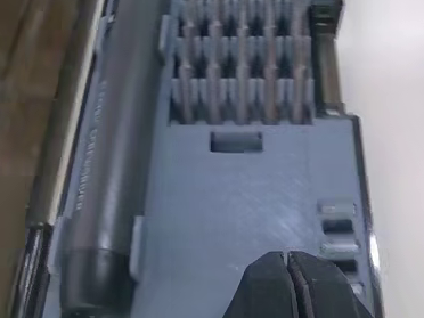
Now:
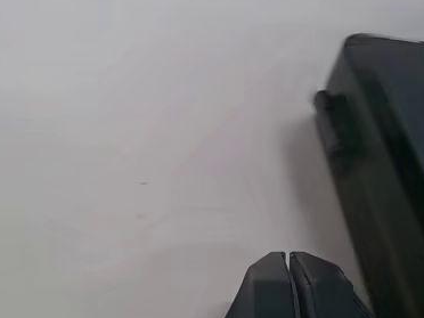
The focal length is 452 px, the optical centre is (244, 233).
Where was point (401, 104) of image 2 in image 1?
out of view
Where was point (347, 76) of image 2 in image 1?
out of view
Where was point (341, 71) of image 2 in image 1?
out of view
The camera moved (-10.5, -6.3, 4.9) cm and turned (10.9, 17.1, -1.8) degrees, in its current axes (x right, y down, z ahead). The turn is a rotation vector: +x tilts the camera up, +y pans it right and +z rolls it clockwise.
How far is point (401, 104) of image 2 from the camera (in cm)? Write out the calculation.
In image 1: out of view, so can't triangulate
Estimated depth: about 11.6 cm
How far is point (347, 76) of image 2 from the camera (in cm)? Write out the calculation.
In image 1: out of view, so can't triangulate
Estimated depth: about 12.8 cm
